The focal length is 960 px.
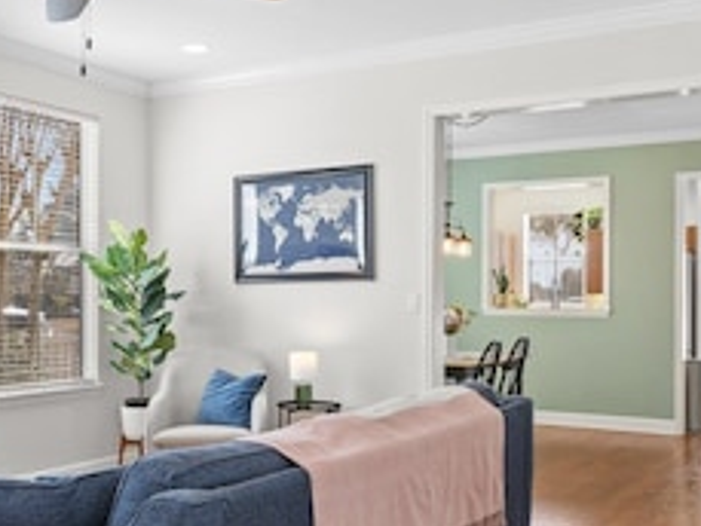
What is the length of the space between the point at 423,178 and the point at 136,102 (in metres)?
2.20

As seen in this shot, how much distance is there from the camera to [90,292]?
614 centimetres

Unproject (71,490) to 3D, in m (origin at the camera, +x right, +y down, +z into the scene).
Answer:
(-0.56, 0.46, 1.85)

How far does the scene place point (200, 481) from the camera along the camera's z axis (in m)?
1.86

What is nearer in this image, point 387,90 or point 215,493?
point 215,493

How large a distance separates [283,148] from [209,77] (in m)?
0.75

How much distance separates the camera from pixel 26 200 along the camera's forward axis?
576cm

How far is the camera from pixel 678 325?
27.7ft

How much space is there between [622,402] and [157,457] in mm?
7402

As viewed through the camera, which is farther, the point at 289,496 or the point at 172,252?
the point at 172,252

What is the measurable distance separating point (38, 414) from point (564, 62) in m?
3.68

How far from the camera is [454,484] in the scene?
279 cm

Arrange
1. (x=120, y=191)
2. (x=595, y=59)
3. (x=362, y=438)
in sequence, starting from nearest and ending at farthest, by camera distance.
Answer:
(x=362, y=438) → (x=595, y=59) → (x=120, y=191)

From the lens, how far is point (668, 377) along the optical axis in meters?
8.47

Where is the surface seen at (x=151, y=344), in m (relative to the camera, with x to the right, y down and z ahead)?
(-1.27, 0.51, 5.93)

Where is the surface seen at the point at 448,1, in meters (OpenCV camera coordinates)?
(0.48, -1.33, 5.06)

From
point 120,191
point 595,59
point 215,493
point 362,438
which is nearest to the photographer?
point 215,493

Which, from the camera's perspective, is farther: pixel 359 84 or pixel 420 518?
pixel 359 84

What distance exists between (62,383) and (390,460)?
155 inches

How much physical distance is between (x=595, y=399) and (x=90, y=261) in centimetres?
500

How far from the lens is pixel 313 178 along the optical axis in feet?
20.1

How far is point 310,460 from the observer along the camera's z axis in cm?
216

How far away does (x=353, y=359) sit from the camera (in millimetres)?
5984
